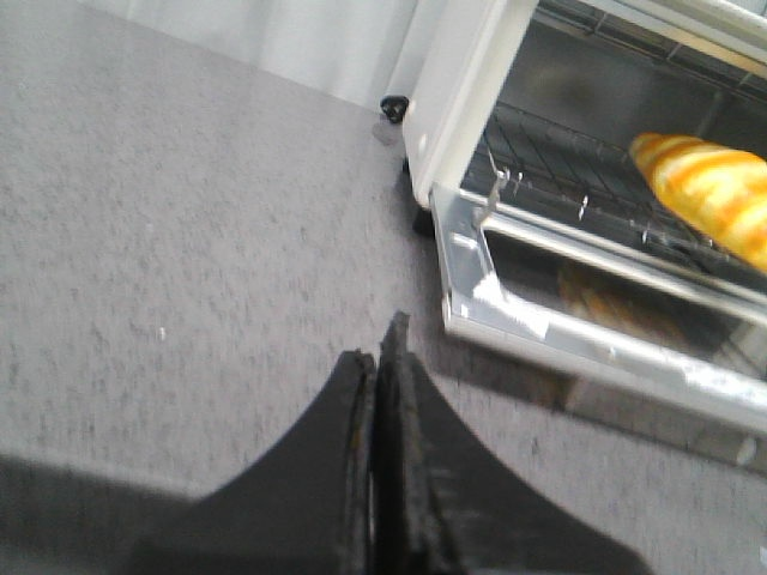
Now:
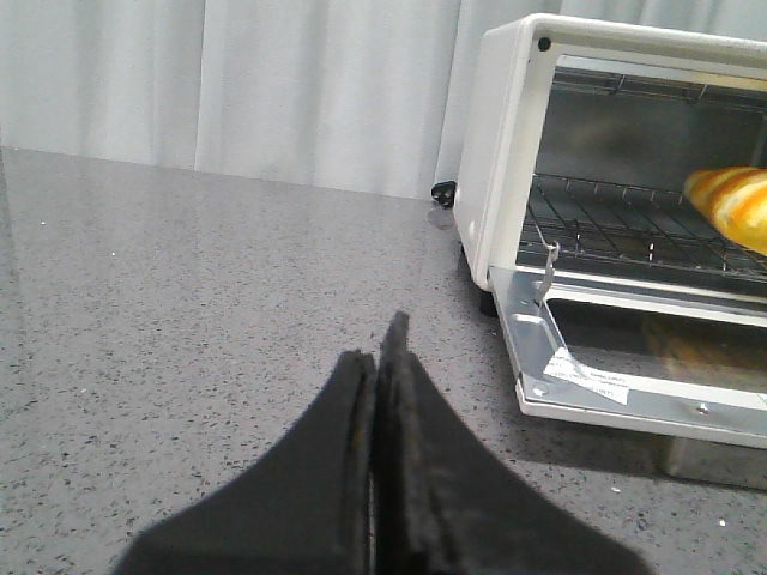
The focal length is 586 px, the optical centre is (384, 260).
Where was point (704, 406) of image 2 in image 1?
[612, 350]
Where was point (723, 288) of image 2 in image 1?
[643, 249]
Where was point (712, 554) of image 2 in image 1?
[593, 486]
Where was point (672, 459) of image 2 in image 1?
[572, 395]
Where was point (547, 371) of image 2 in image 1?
[476, 293]
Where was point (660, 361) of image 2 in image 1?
[572, 305]
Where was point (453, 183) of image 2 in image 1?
[405, 99]
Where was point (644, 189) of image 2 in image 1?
[592, 140]
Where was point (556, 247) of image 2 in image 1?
[506, 175]
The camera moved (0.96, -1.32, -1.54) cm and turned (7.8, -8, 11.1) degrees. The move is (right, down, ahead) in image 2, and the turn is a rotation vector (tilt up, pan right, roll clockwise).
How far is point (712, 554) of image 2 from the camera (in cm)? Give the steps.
Match in image 1: (593, 486)
Lens distortion: small
Without the rotation = (593, 486) rotated by (-7.8, 8, -11.1) degrees = (762, 543)
Disparity in x = 762 - 712 = 50 px
Pixels from centre = 762 - 384 = 378 px
Depth = (focal length * move right - pixels from centre * move ahead) / disparity = (586 * 0.96 - 378 * (-1.54)) / 50 = (562.56 - (-582.12)) / 50 = 1144.68 / 50 = 22.9 cm
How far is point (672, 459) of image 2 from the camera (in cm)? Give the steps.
Match in image 1: (572, 395)
Lens distortion: small
Without the rotation = (572, 395) rotated by (-7.8, 8, -11.1) degrees = (710, 441)
Disparity in x = 710 - 672 = 38 px
Pixels from centre = 710 - 384 = 326 px
Depth = (focal length * move right - pixels from centre * move ahead) / disparity = (586 * 0.96 - 326 * (-1.54)) / 38 = (562.56 - (-502.04)) / 38 = 1064.6 / 38 = 28.0 cm
